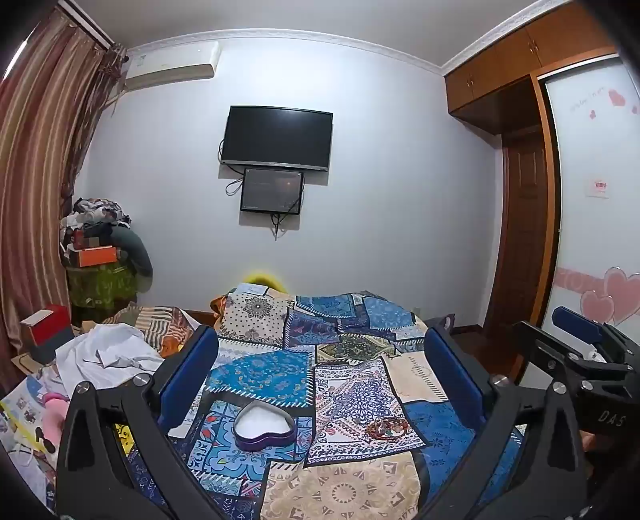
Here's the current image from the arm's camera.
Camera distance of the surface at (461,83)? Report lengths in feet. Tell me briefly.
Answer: Depth: 4.7 feet.
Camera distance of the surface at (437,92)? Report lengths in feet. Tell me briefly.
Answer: Depth: 5.5 feet.
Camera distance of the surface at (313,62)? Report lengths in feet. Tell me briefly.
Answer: Depth: 4.9 feet.
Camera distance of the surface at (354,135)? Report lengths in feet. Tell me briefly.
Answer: Depth: 5.3 feet.
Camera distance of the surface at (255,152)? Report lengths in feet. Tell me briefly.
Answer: Depth: 4.8 feet.
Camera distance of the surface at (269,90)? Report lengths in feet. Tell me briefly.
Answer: Depth: 4.8 feet.
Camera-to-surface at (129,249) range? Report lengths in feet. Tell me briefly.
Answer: Roughly 4.2 feet from the viewpoint.
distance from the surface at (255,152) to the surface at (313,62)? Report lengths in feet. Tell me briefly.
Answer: Looks like 3.0 feet.
